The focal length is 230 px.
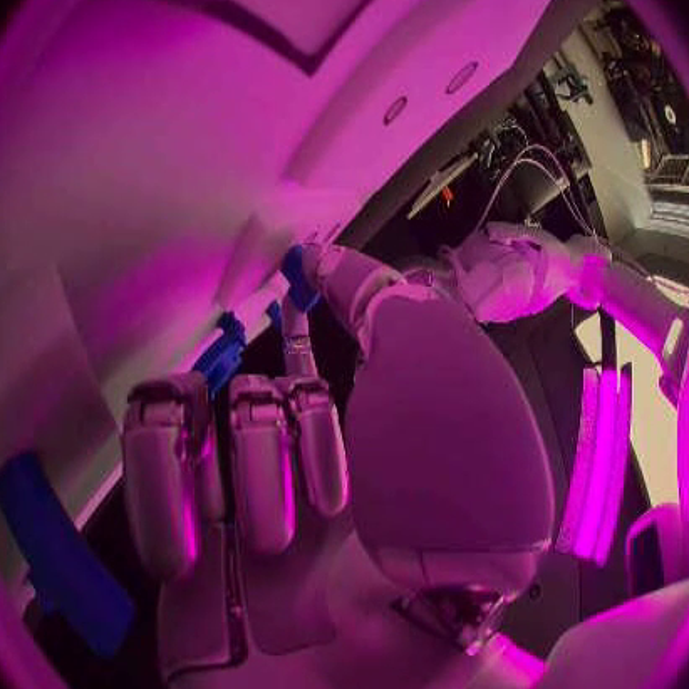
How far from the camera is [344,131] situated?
0.07 m

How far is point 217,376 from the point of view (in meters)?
0.17

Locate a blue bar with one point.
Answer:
[59,552]

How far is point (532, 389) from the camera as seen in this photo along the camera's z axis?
1598 millimetres

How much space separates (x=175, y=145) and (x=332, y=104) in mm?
51

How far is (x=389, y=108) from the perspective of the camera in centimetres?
7.0

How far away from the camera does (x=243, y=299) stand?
12.0 cm

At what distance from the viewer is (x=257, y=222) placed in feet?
0.27

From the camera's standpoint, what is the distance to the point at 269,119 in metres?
0.05

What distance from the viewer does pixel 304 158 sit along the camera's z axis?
7.2 cm

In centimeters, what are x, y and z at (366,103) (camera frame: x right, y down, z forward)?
(0.7, -6.4, 5.9)

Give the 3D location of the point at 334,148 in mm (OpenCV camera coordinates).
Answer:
(-4, -57, 71)
